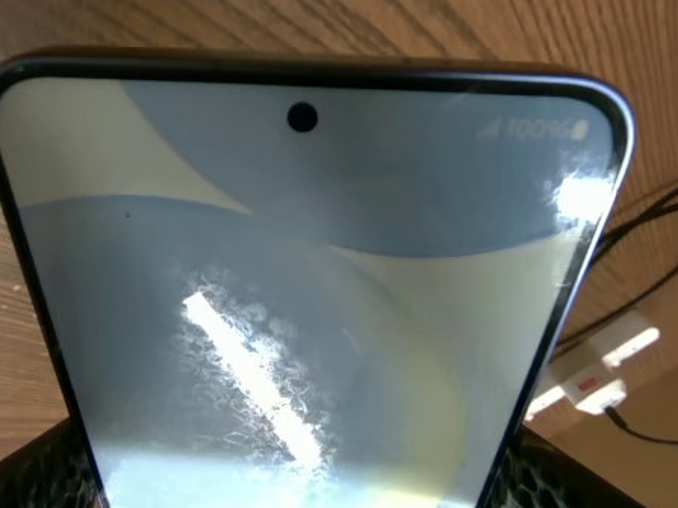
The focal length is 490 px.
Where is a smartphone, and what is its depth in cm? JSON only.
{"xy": [306, 226], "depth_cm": 6.4}
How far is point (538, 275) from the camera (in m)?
0.066
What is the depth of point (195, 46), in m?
0.152
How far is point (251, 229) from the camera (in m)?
0.064
